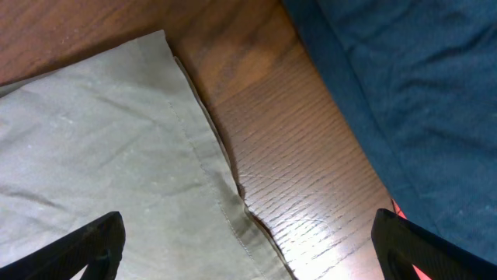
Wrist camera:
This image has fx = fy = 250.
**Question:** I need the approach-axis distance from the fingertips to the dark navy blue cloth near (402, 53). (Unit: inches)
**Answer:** Estimated 3.8 inches.

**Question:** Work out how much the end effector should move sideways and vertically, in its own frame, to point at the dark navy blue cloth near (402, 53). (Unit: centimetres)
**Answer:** Move 9.9 centimetres right and 5.5 centimetres up.

